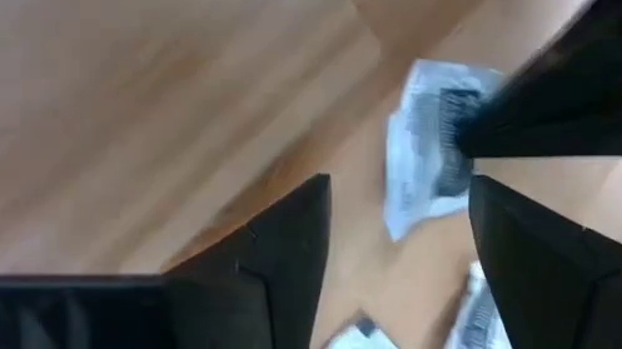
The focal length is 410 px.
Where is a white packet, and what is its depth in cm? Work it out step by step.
Position in the image: (448, 90)
Endpoints: (411, 227), (454, 64)
Size in the image = sqrt((454 - 411)^2 + (227 - 64)^2) = 169 px
Actual size ≈ 5.6 cm
Depth = focal length * actual size / size in the image = 410 * 5.6 / 169 = 13.6 cm
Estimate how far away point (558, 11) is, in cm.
15.2
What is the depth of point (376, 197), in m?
0.125
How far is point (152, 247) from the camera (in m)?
0.094
